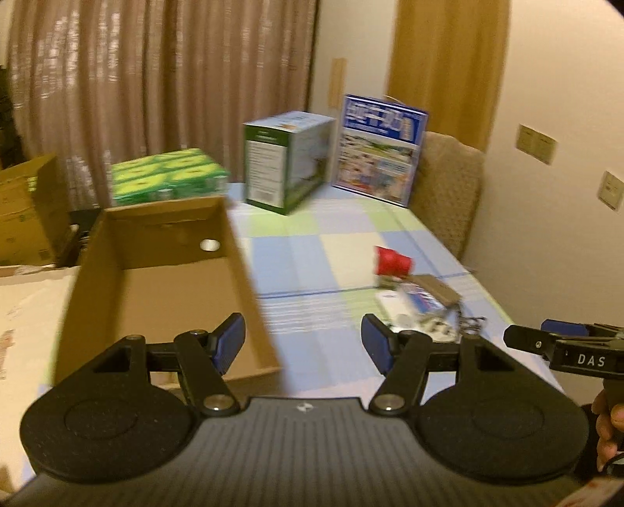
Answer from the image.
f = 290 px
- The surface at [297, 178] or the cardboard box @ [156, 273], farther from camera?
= surface at [297, 178]
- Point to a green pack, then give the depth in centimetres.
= [168, 175], 59.8 cm
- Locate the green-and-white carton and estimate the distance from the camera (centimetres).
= [286, 163], 61.9 cm
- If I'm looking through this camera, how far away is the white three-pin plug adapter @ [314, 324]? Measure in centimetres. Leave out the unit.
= Not in this picture
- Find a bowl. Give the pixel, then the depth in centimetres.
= Not in this picture
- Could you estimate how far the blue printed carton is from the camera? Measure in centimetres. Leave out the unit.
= 74.3
